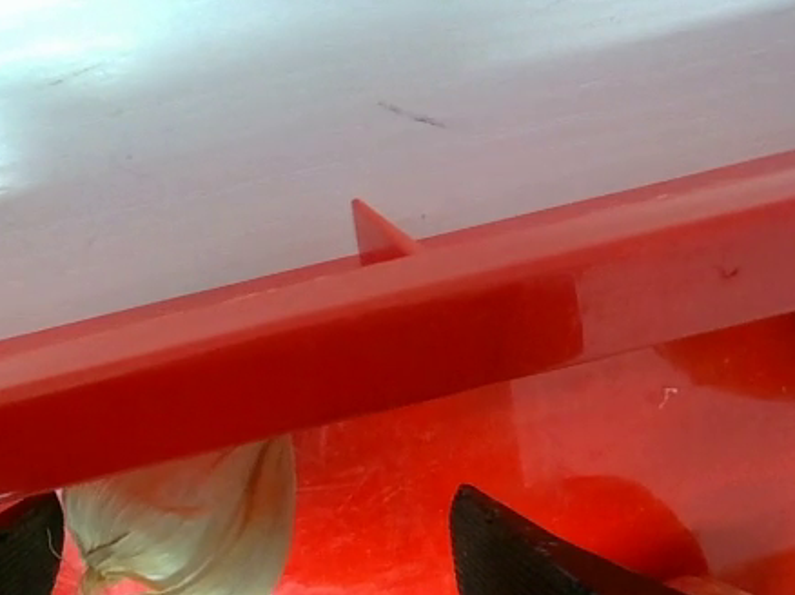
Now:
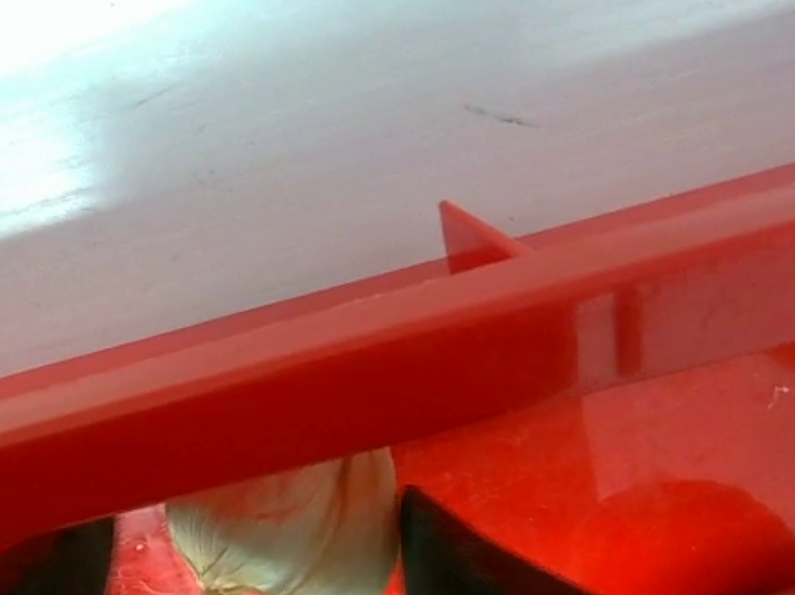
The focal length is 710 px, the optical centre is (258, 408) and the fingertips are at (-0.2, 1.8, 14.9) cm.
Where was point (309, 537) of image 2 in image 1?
[218, 528]
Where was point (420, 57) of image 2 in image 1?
[337, 53]
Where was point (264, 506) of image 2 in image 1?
[175, 499]
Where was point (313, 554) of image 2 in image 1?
[221, 544]
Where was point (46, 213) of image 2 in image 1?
out of view
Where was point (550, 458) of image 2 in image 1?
[458, 453]
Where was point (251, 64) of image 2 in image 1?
[170, 50]
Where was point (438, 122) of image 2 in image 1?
[353, 119]
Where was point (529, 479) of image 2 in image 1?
[438, 473]
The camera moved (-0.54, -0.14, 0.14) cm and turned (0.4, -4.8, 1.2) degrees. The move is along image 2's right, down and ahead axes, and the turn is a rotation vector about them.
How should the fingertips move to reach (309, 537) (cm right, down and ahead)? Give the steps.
In image 1: (218, 528)
Lens distortion: small
With the camera's turn undone = (218, 528) rotated by (-0.4, 4.8, -1.2) degrees = (280, 533)
Parallax in x = 280 - 309 = -29 px
Pixels from centre = 280 - 258 = 22 px
Depth = (focal length * move right - pixels from centre * move ahead) / parallax = (710 * (-0.54) - 22 * 0.14) / (-29) = (-383.4 - 3.08) / (-29) = -386.48 / (-29) = 13.3 cm
Right of the camera = (x - centre x) * depth / focal length = (309 - 258) * 13.3 / 710 = 1.0 cm
Down from the camera = (y - centre y) * depth / focal length = (537 - 408) * 13.3 / 710 = 2.4 cm
Offset = (right, down, depth) - fingertips = (1.0, 2.4, 13.3) - (-0.2, 1.8, 14.9) = (1.2, 0.6, -1.6) cm
Between the fingers? yes
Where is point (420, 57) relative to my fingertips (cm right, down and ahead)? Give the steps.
In image 1: (337, 53)
Lens distortion: small
With the camera's turn undone = (337, 53) rotated by (-0.4, 4.8, -1.2) degrees = (390, 53)
Parallax in x = 390 - 420 = -30 px
Pixels from centre = 390 - 258 = 132 px
Depth = (focal length * move right - pixels from centre * move ahead) / parallax = (710 * (-0.54) - 132 * 0.14) / (-30) = (-383.4 - 18.48) / (-30) = -401.88 / (-30) = 13.4 cm
Right of the camera = (x - centre x) * depth / focal length = (420 - 258) * 13.4 / 710 = 3.1 cm
Down from the camera = (y - centre y) * depth / focal length = (57 - 408) * 13.4 / 710 = -6.6 cm
Offset = (right, down, depth) - fingertips = (3.1, -6.6, 13.4) - (-0.2, 1.8, 14.9) = (3.3, -8.4, -1.5) cm
Between the fingers? no
